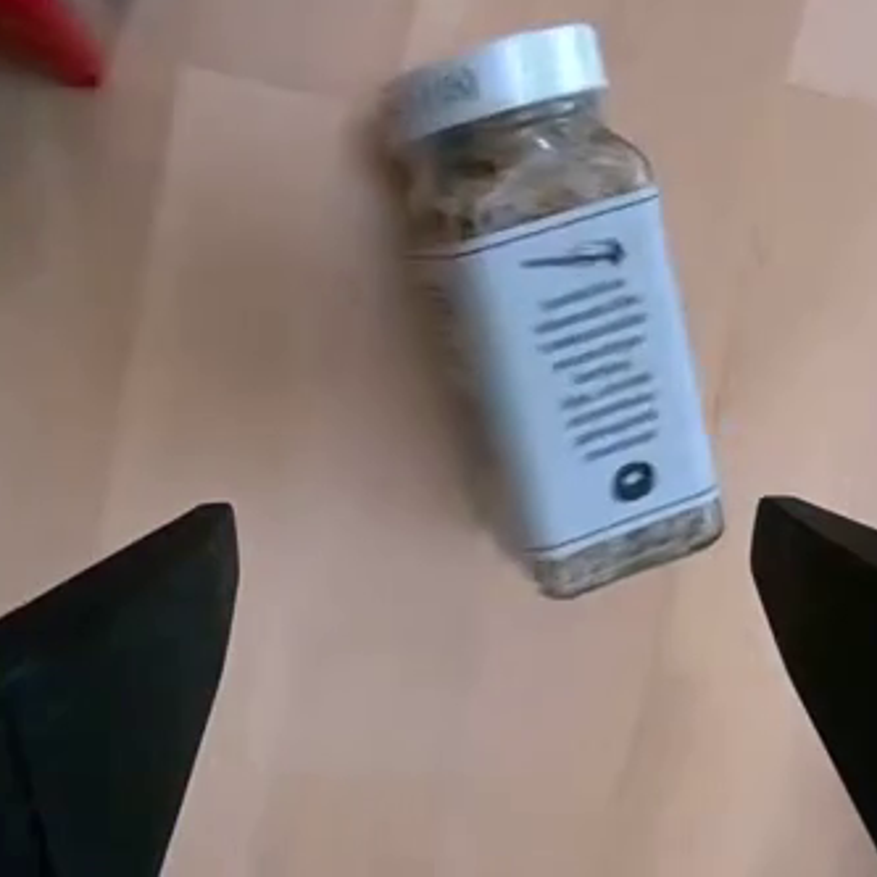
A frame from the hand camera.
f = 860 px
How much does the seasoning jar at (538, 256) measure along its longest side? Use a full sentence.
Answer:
Measured along its longest side, the seasoning jar at (538, 256) is about 105 mm.
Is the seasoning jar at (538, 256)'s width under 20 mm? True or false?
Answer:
False.
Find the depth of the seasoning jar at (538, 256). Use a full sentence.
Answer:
From the lens, the seasoning jar at (538, 256) is about 158 mm away.
